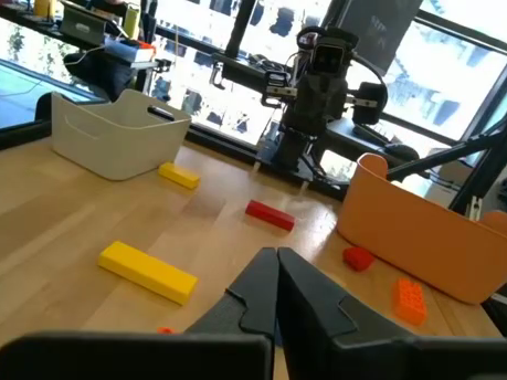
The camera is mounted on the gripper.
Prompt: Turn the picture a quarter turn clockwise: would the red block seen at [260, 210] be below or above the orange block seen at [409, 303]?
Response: above

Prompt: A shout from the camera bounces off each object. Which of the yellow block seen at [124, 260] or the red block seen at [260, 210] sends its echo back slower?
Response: the red block

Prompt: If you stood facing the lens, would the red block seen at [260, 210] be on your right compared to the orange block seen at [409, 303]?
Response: yes

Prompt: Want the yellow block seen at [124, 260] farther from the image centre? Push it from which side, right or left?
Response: right

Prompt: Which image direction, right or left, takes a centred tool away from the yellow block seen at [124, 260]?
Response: right

